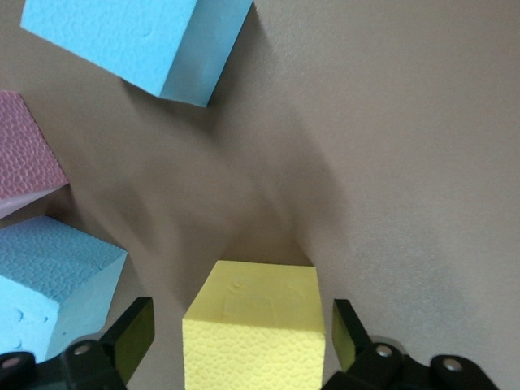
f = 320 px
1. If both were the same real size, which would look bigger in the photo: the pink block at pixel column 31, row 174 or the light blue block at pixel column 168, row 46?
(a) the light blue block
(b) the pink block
a
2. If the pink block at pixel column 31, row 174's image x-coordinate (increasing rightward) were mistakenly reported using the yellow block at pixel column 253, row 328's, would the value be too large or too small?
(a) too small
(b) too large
b
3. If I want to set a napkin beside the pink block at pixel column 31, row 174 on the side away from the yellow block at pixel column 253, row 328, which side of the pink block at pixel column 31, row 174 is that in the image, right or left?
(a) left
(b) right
a
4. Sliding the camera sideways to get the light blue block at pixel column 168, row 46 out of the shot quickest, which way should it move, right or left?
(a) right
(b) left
a
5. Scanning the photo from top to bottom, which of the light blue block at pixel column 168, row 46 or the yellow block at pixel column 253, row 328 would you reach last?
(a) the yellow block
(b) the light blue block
a
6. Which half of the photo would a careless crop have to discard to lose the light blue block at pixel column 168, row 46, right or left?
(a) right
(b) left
b
